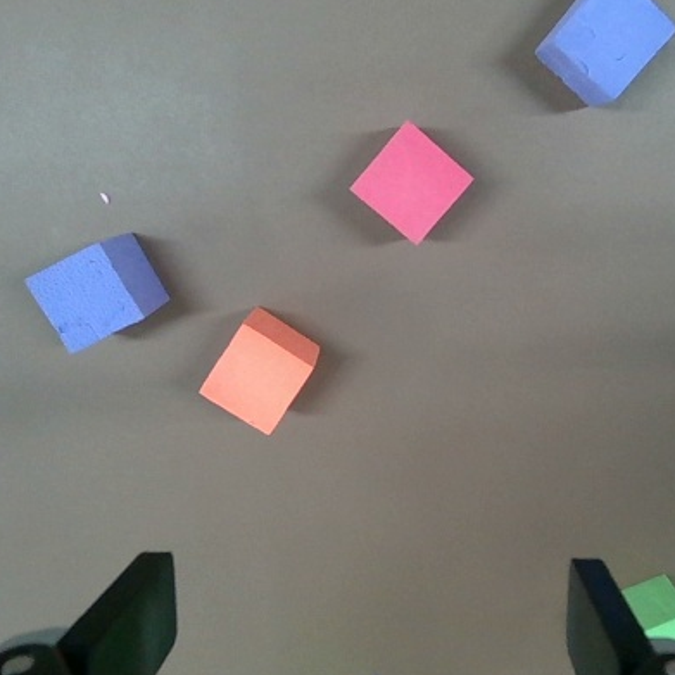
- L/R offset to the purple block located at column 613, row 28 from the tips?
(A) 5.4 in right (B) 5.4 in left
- A
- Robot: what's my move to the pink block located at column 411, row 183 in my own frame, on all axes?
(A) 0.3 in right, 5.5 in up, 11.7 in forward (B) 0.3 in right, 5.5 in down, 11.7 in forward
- A
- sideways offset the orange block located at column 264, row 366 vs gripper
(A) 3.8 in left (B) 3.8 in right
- A
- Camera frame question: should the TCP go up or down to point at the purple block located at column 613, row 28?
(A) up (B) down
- A
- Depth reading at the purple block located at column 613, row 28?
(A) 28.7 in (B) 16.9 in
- B
